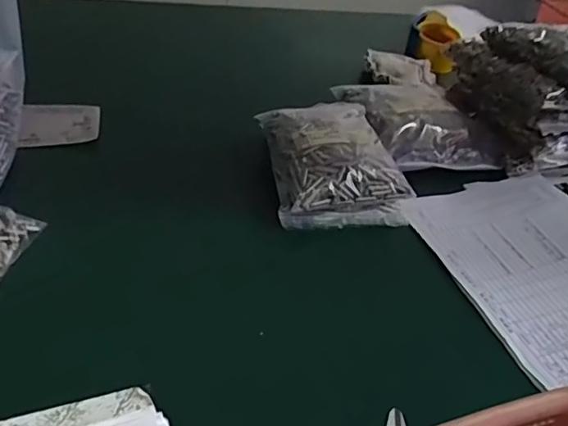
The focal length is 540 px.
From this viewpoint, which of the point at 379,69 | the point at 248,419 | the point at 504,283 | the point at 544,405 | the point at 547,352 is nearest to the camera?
the point at 544,405

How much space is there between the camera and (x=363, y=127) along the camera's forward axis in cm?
65.2

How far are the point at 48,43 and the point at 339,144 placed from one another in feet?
1.346

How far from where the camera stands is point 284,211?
0.574 metres

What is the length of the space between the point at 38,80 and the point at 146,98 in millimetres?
149

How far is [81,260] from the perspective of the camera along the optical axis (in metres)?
0.711

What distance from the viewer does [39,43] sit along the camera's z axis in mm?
702

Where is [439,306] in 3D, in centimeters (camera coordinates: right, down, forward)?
(15.7, 9.5, 54.2)

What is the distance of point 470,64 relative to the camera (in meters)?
0.775

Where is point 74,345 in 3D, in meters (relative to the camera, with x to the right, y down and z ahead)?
(-0.279, 0.176, 0.715)

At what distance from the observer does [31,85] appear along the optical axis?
2.321ft

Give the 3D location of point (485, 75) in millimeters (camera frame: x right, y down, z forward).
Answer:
(279, -190, 743)

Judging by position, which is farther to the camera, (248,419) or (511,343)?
(248,419)

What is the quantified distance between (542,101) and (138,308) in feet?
1.854

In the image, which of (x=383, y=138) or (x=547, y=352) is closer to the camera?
(x=547, y=352)

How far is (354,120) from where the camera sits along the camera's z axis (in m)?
0.666

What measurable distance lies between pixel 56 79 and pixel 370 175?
0.440 metres

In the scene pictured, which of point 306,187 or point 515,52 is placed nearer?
point 306,187

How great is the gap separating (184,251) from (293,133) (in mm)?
217

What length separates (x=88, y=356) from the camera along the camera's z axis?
711 millimetres

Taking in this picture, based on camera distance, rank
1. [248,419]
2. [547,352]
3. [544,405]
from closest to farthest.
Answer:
1. [544,405]
2. [547,352]
3. [248,419]

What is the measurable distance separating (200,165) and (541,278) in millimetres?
416

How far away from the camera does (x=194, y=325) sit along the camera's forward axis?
0.700 meters
